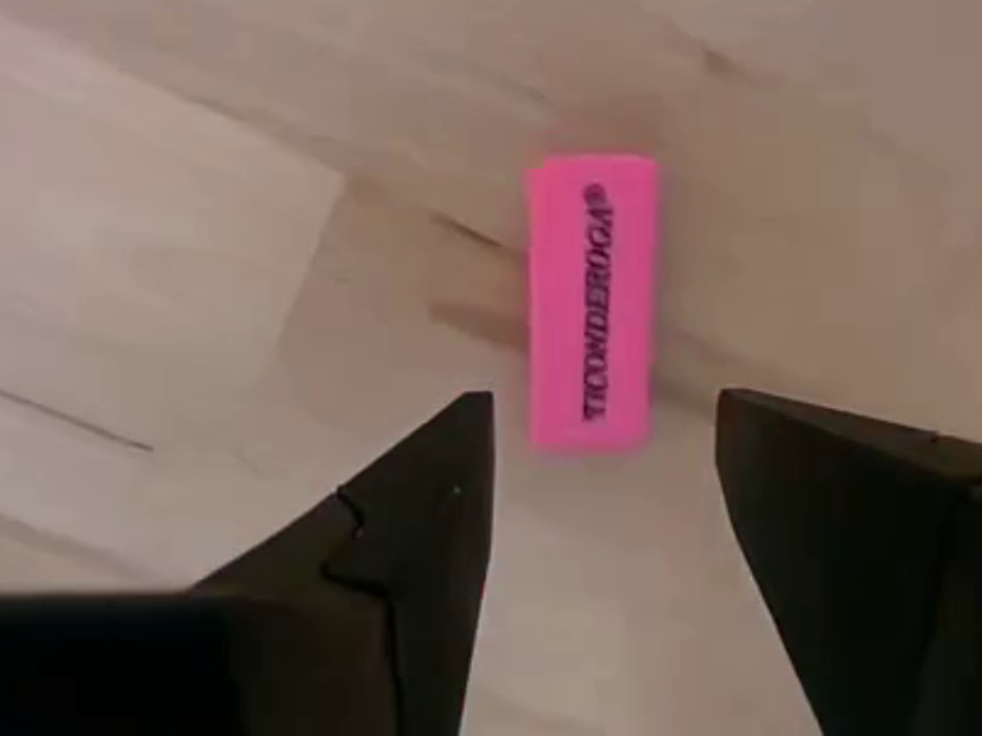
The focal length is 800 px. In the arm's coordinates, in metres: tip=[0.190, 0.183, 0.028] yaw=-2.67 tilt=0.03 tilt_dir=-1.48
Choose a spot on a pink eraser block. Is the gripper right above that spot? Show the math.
Pink eraser block: at (589, 189)
Going straight down, the gripper lands at: (602, 348)
Gap right in the image ≈ -0.003 m
Gap up in the image ≈ 0.027 m
Image right, in the arm's axes = (cos(yaw), sin(yaw)) = (cos(-2.67), sin(-2.67)) = (-0.891, -0.454)
Image up, in the arm's axes = (-sin(yaw), cos(yaw)) = (0.454, -0.891)
Move = gap right × image right + gap up × image up = -0.003 × (-0.891, -0.454) + 0.027 × (0.454, -0.891) = (0.015, -0.023) m
Target = tip + move = (0.190, 0.183) + (0.015, -0.023) = (0.205, 0.160) m
Length of the move = √(0.015² + (-0.023)²) = 0.027 m
Lined up (within 0.02 m)? 0.027 ≥ 0.02, so no
